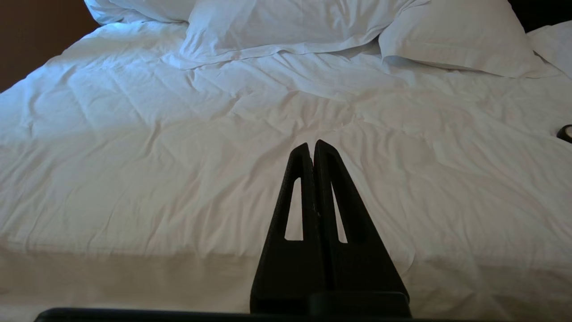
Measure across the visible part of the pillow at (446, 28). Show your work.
True size ≈ 37.8 cm
Opposite edges: (393, 21), (528, 41)
Apparent size = sqrt((528 - 393)^2 + (41 - 21)^2) = 136 px
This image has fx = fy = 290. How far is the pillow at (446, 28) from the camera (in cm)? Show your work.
Distance = focal length * true size / apparent size = 290 * 37.8 / 136 = 80.6 cm
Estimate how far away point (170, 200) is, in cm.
49.8
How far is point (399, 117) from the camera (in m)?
0.659
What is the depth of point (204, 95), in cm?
74.7
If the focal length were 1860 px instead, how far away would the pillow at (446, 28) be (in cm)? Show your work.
Distance = focal length * true size / apparent size = 1860 * 37.8 / 136 = 517.0 cm
